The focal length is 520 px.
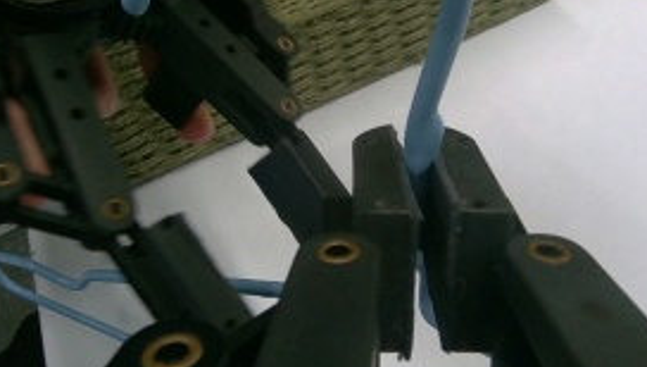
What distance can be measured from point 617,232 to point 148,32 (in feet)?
0.834

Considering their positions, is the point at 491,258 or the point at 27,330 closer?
the point at 491,258

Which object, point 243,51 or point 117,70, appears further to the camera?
point 117,70

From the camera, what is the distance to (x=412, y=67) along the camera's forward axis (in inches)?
14.99

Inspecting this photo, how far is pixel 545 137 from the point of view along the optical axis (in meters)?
0.321

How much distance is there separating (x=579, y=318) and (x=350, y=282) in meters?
0.026

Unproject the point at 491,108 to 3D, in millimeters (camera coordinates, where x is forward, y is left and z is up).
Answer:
(344, -115, 51)

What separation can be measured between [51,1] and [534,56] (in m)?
0.332

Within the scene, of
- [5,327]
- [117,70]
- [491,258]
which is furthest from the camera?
[5,327]

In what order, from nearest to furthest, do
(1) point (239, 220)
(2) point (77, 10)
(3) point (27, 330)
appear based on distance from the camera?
(2) point (77, 10)
(1) point (239, 220)
(3) point (27, 330)

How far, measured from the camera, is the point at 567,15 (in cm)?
39.0

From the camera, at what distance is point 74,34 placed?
0.139 metres

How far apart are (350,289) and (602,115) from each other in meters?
0.323

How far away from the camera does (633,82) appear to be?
1.106 feet

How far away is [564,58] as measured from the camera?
0.363m

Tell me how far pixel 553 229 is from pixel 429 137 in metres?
0.223

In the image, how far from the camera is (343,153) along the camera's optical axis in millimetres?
341

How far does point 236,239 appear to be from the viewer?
31.3cm

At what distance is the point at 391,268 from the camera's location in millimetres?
78

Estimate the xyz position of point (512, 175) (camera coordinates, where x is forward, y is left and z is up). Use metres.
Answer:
(0.308, -0.116, 0.005)

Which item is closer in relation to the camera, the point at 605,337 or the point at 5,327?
the point at 605,337

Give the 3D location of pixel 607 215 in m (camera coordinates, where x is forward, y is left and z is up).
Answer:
(0.281, -0.160, -0.018)

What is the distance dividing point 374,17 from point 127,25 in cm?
22.3
